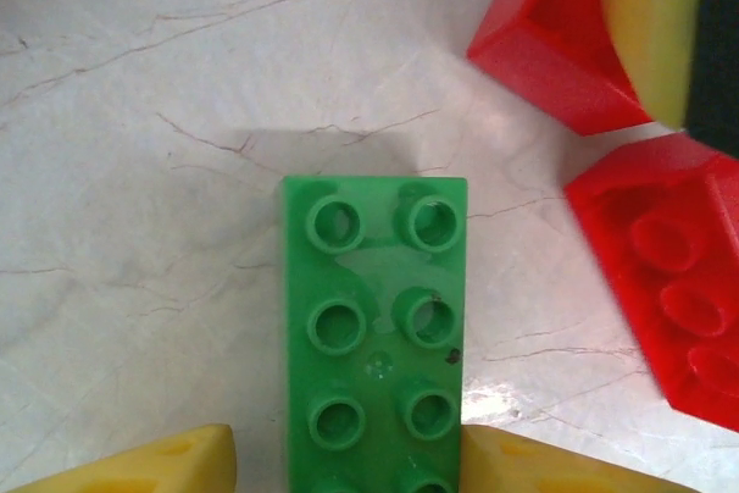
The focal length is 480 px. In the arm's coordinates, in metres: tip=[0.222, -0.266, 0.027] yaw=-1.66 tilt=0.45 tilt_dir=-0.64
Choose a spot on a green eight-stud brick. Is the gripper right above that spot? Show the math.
Green eight-stud brick: pixel (373, 360)
Where the gripper would land: (345, 451)
Offset right in the image ≈ 0.002 m
Offset up in the image ≈ 0.021 m
Image right, in the arm's axes = (cos(yaw), sin(yaw)) = (cos(-1.66), sin(-1.66)) = (-0.089, -0.996)
Image up, in the arm's axes = (-sin(yaw), cos(yaw)) = (0.996, -0.089)
Move = offset right × image right + offset up × image up = 0.002 × (-0.089, -0.996) + 0.021 × (0.996, -0.089) = (0.021, -0.004) m
New position = tip + move = (0.222, -0.266) + (0.021, -0.004) = (0.243, -0.270) m
Distance to move = √(0.021² + (-0.004)²) = 0.021 m
Lined up (within 0.02 m)? 0.021 ≥ 0.02, so no
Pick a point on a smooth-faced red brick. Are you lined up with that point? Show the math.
Smooth-faced red brick: pixel (544, 49)
Where the gripper would land: (345, 451)
Offset right in the image ≈ 0.032 m
Offset up in the image ≈ 0.074 m
Image right, in the arm's axes = (cos(yaw), sin(yaw)) = (cos(-1.66), sin(-1.66)) = (-0.089, -0.996)
Image up, in the arm's axes = (-sin(yaw), cos(yaw)) = (0.996, -0.089)
Move = offset right × image right + offset up × image up = 0.032 × (-0.089, -0.996) + 0.074 × (0.996, -0.089) = (0.071, -0.038) m
New position = tip + move = (0.222, -0.266) + (0.071, -0.038) = (0.293, -0.304) m
Distance to move = √(0.071² + (-0.038)²) = 0.081 m
Lined up (within 0.02 m)? 0.081 ≥ 0.02, so no
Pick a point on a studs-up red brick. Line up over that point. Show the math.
Studs-up red brick: pixel (672, 299)
Where the gripper would land: (345, 451)
Offset right in the image ≈ 0.065 m
Offset up in the image ≈ 0.029 m
Image right, in the arm's axes = (cos(yaw), sin(yaw)) = (cos(-1.66), sin(-1.66)) = (-0.089, -0.996)
Image up, in the arm's axes = (-sin(yaw), cos(yaw)) = (0.996, -0.089)
Move = offset right × image right + offset up × image up = 0.065 × (-0.089, -0.996) + 0.029 × (0.996, -0.089) = (0.023, -0.067) m
New position = tip + move = (0.222, -0.266) + (0.023, -0.067) = (0.245, -0.333) m
Distance to move = √(0.023² + (-0.067)²) = 0.071 m
Lined up before the move (within 0.02 m)? 0.071 ≥ 0.02, so no
